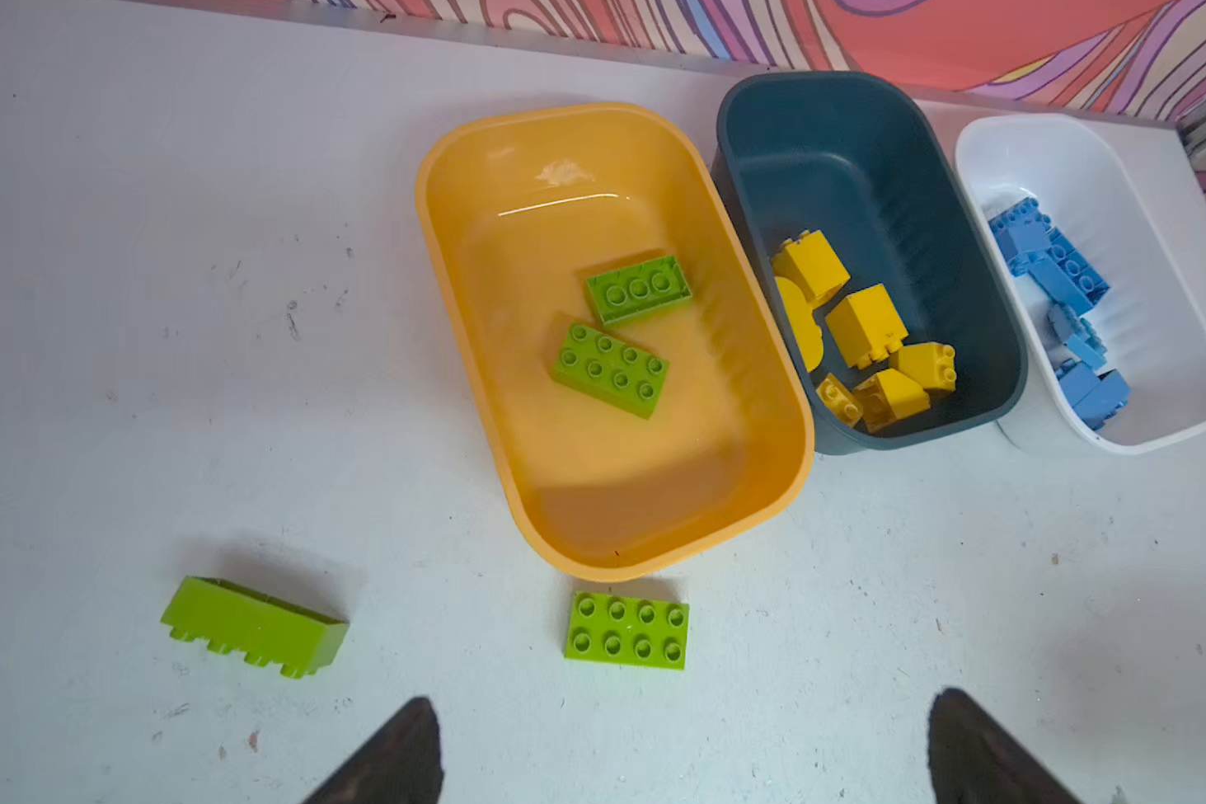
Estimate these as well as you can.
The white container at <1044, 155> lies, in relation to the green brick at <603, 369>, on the right side of it in the image.
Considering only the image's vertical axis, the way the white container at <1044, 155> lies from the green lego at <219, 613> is up.
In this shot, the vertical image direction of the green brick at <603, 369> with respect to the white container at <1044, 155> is down.
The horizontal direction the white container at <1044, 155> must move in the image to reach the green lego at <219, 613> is left.
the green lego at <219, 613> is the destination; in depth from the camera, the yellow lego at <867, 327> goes closer
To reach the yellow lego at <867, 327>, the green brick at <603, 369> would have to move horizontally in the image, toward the right.
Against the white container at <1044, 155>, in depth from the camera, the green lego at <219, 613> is closer.
